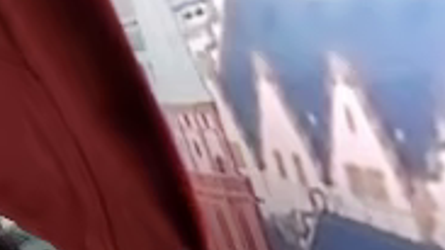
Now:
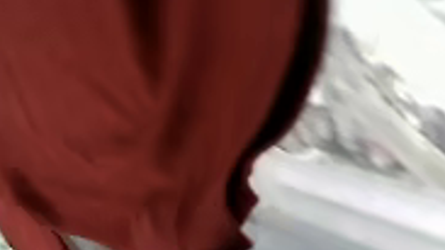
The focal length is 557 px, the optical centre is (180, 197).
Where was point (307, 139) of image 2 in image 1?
moved
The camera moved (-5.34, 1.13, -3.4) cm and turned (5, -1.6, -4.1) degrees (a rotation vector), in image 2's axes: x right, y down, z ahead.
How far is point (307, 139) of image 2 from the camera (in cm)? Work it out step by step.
Same point in image 1: it moved, so can't triangulate
Depth ≈ 21.0 cm
